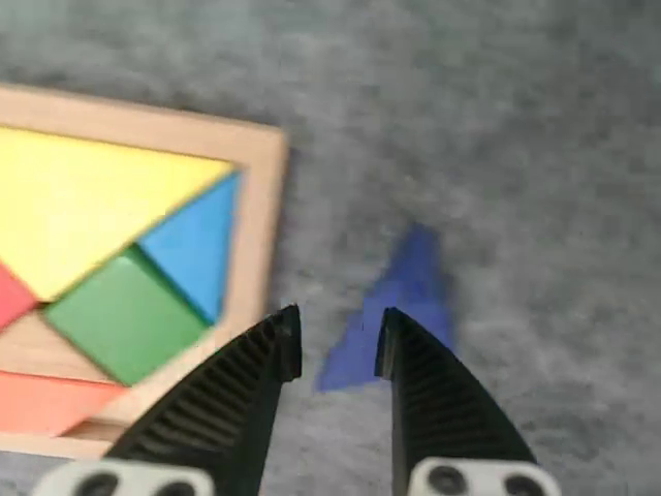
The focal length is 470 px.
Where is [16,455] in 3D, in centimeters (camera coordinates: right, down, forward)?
(-12.1, 8.3, 18.2)

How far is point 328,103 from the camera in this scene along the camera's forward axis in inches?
4.99

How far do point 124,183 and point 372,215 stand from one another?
0.070 metres

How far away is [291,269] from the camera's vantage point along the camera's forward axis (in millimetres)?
147

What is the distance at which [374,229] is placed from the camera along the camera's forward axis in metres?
0.141

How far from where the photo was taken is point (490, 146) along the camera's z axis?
0.130 m

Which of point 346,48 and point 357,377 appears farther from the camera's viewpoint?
point 357,377

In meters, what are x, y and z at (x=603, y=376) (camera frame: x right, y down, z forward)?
(0.094, 0.045, 0.160)

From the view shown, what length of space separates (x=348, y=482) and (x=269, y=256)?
0.101 m

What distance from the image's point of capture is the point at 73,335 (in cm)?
14.7

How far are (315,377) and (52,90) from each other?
119 millimetres

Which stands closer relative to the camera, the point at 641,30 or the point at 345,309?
the point at 641,30

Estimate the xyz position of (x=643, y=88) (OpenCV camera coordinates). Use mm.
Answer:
(83, -40, 123)

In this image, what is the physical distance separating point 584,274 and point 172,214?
125 mm

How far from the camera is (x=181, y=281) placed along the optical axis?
142 mm

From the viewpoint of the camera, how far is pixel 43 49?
12.3 centimetres

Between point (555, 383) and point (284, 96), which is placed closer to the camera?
point (284, 96)

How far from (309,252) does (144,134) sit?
0.057 metres

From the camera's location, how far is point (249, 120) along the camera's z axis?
0.423 feet

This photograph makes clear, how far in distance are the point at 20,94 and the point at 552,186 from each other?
0.145 meters

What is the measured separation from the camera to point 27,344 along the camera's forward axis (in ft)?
0.489
